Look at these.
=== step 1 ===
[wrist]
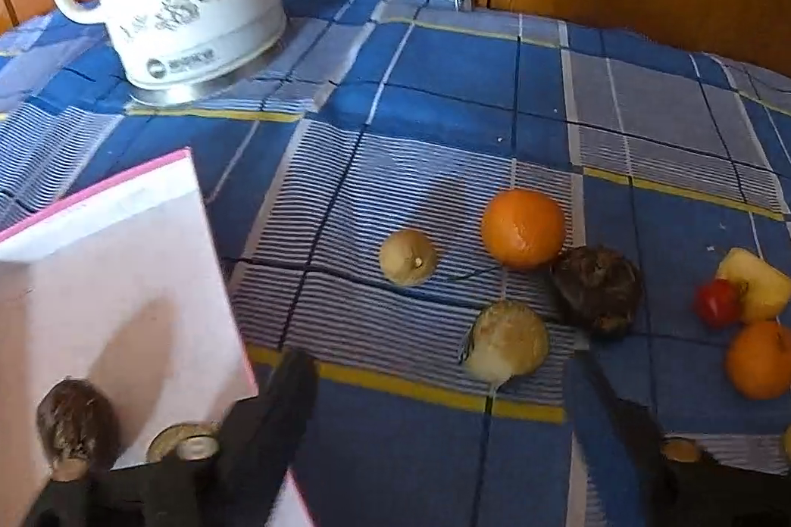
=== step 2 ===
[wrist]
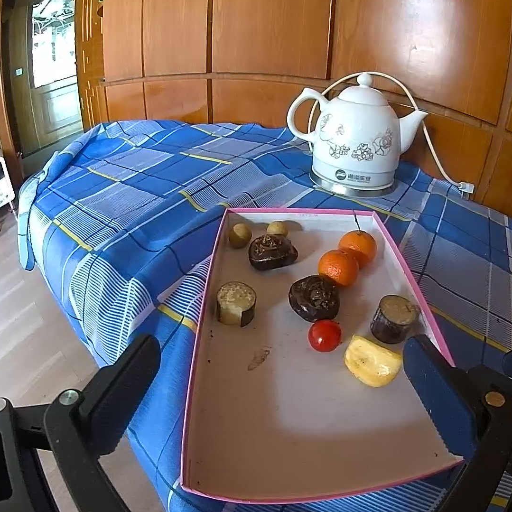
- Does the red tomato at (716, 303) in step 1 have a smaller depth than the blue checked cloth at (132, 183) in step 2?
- yes
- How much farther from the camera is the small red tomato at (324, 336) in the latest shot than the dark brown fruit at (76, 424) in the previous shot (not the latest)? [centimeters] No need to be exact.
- 8 centimeters
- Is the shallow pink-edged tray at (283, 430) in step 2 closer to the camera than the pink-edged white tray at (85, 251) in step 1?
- yes
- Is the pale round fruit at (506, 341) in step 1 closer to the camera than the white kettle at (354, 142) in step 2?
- yes
